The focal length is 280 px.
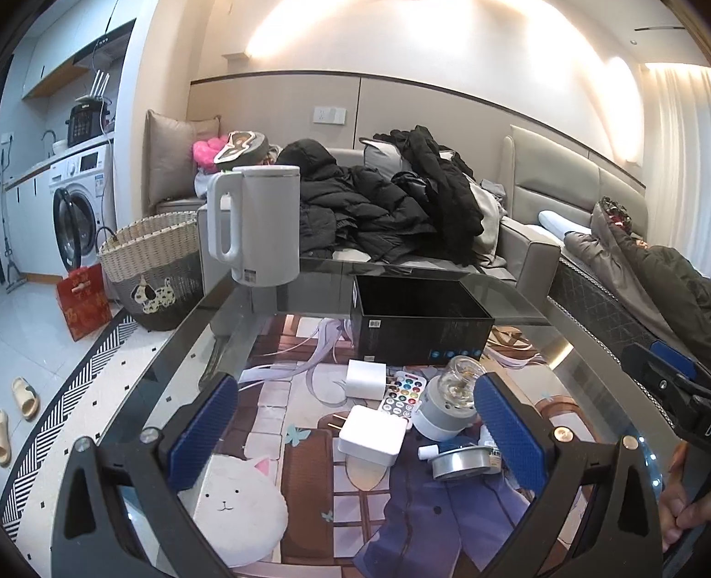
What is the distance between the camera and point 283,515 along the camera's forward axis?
157 millimetres

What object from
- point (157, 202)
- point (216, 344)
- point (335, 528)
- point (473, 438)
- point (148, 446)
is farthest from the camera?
point (157, 202)

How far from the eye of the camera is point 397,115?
130.2cm

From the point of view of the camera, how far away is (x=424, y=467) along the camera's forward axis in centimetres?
21.0

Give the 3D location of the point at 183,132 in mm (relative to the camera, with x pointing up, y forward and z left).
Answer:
(756, 1016, 832)

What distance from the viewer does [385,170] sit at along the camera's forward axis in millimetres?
1128

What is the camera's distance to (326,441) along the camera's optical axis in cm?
23.0

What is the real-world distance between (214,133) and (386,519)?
5.438 ft

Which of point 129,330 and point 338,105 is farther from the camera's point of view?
point 338,105

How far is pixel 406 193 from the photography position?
3.270 feet

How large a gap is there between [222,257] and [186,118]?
56.86 inches

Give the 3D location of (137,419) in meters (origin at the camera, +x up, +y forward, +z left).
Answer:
(-0.135, 0.202, 0.226)

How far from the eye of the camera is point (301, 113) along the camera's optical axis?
1.281 metres

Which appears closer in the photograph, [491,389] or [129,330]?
[491,389]

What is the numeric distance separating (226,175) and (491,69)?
1.755 meters

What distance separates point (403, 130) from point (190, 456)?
1432 mm

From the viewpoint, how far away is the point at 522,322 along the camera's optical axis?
47.8 cm

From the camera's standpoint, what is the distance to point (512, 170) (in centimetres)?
129.2

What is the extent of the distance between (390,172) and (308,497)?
117.7cm

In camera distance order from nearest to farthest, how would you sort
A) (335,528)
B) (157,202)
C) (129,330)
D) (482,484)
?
(335,528)
(482,484)
(129,330)
(157,202)

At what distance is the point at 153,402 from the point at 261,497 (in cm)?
16.5

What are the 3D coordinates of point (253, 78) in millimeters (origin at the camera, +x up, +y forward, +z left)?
(1182, 1174, 570)

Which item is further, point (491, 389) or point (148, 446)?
point (491, 389)
